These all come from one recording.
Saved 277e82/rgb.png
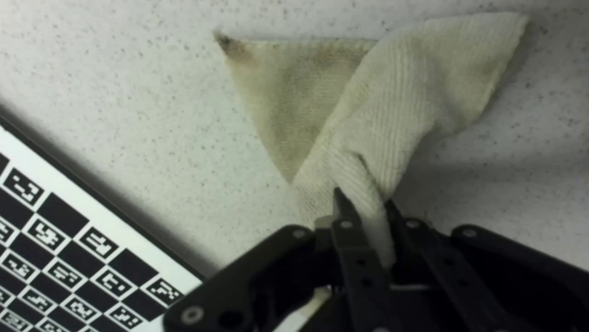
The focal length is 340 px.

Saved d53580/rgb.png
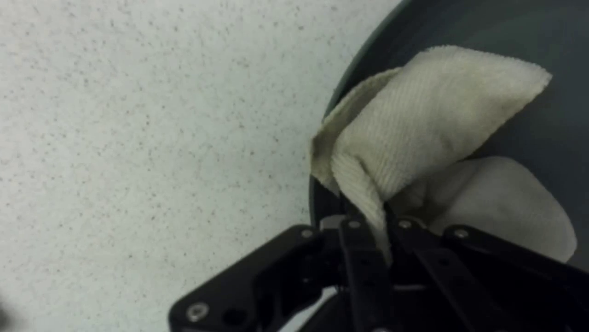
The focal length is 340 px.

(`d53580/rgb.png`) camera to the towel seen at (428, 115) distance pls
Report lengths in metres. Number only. 0.150
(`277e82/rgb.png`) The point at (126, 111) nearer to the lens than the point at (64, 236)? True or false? True
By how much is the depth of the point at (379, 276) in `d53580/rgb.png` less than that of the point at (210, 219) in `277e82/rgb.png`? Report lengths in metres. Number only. 0.147
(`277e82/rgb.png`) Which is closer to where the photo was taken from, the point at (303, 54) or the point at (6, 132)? point at (303, 54)
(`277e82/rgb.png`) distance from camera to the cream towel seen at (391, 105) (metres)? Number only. 0.150
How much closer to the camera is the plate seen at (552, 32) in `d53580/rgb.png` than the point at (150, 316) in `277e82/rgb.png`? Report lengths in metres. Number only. 0.112
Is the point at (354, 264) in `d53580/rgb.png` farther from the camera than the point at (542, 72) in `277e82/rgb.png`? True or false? False
